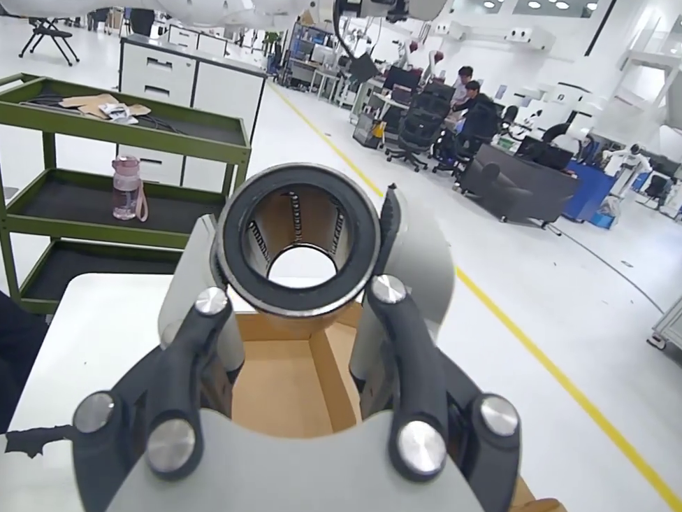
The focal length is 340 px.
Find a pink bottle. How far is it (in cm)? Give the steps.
Pixel: (128, 198)
Endpoints: (130, 156), (130, 219)
Apparent span = 219 - 156 = 63 px
Real span ≈ 21.1 cm
Depth = focal length × real span / apparent span = 340 × 21.1 / 63 = 113.9 cm
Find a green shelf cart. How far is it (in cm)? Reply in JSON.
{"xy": [66, 205], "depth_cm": 106.8}
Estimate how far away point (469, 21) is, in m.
6.12
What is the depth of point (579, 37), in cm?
515.1
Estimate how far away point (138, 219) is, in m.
1.11
